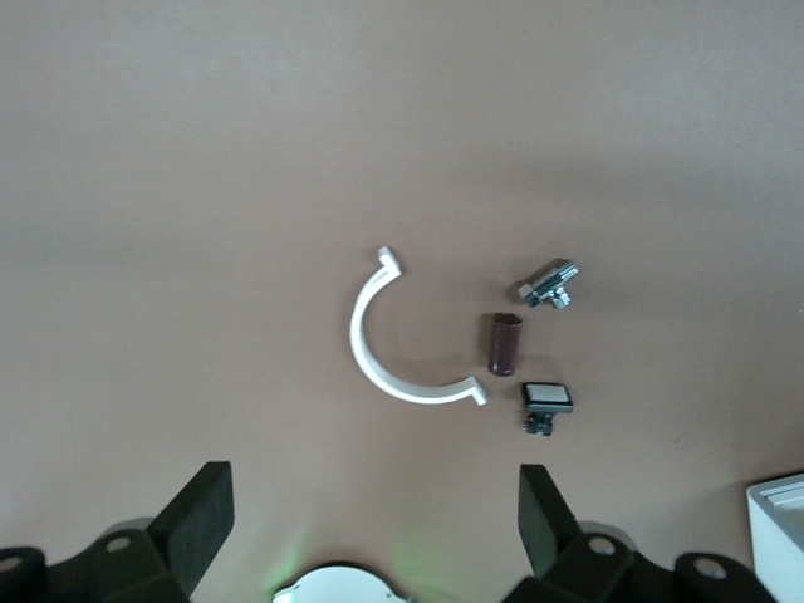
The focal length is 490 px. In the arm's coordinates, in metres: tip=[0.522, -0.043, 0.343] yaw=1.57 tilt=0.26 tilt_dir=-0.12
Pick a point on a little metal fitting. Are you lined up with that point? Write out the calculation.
Little metal fitting: pixel (545, 288)
Spot straight below the gripper: (405, 253)
Error right in the image ≈ 0.138 m
Error up in the image ≈ -0.034 m
Image right, in the arm's axes = (cos(yaw), sin(yaw)) = (cos(1.57), sin(1.57)) = (0.001, 1.000)
Image up, in the arm's axes = (-sin(yaw), cos(yaw)) = (-1.000, 0.001)
Move = error right × image right + error up × image up = 0.138 × (0.001, 1.000) + (-0.034) × (-1.000, 0.001) = (0.034, 0.138) m
Goal = tip + move = (0.522, -0.043) + (0.034, 0.138) = (0.556, 0.095) m
Length of the move = √(0.034² + 0.138²) = 0.142 m
Lined up (within 0.02 m)? 0.142 ≥ 0.02, so no
